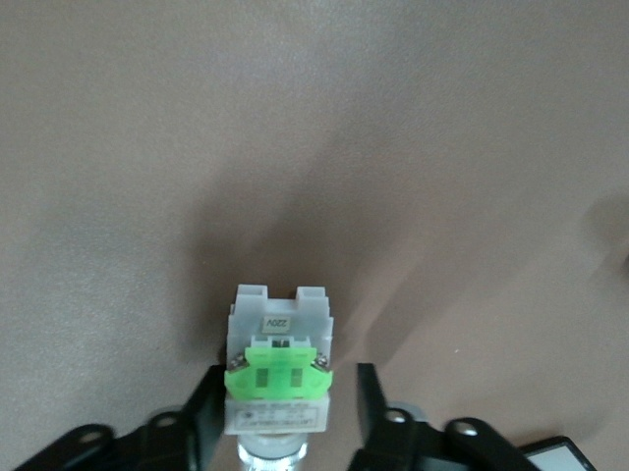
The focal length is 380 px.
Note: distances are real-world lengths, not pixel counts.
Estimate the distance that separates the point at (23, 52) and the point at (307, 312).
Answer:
0.12 meters.
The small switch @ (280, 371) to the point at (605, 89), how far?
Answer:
0.16 meters.
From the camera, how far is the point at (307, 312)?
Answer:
0.13 meters.
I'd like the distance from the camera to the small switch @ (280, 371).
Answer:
0.13 meters.
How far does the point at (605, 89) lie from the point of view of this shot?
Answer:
0.15 meters.
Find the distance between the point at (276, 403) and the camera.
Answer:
0.13 meters.
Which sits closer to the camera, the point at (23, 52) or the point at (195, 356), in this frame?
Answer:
The point at (23, 52).
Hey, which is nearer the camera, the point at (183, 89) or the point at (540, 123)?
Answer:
The point at (183, 89).
